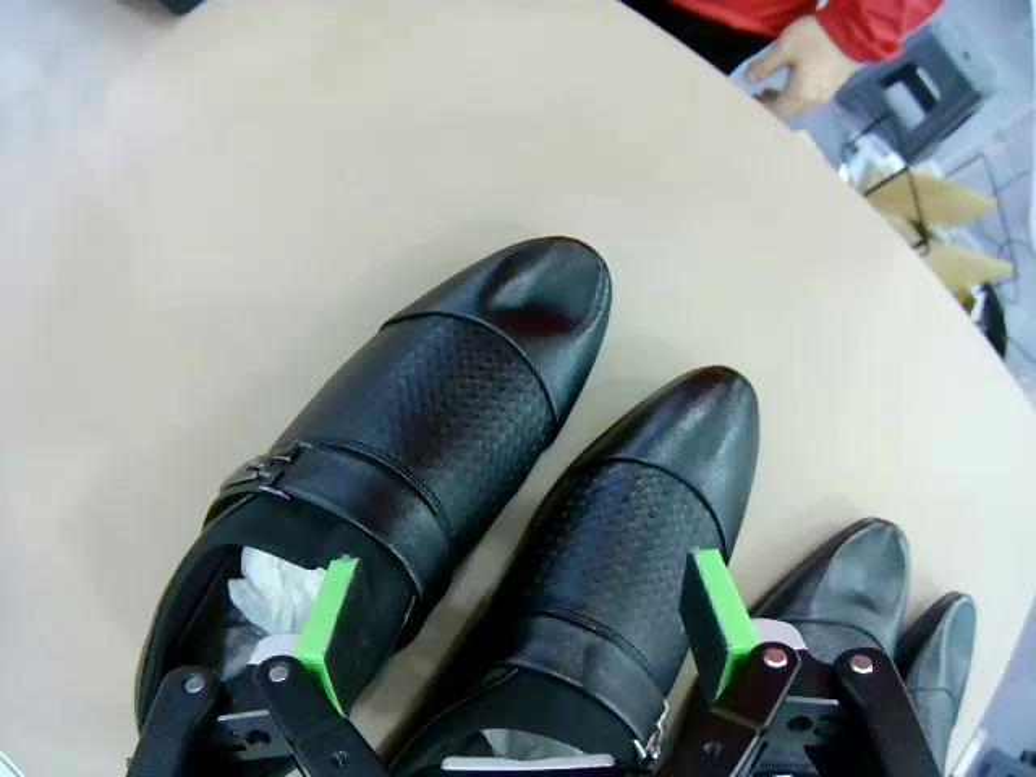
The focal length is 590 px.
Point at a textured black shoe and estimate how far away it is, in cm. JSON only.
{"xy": [400, 462], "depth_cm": 18.7}
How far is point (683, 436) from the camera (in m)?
0.236
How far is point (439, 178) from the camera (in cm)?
27.8
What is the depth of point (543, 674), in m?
0.166
